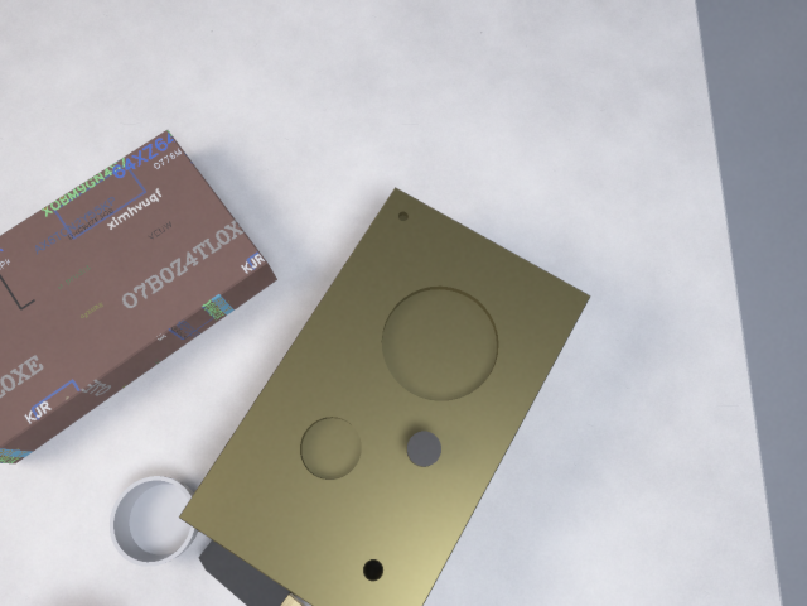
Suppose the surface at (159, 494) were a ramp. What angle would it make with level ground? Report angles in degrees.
0
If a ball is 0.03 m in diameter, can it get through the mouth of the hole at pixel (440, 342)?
yes
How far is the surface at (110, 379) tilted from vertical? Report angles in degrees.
1
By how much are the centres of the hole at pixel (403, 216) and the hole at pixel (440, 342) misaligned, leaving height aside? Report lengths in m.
0.06
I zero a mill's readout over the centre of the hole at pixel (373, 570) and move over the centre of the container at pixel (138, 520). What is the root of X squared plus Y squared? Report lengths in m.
0.10
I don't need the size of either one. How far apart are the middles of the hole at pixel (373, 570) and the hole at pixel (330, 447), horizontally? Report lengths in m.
0.05
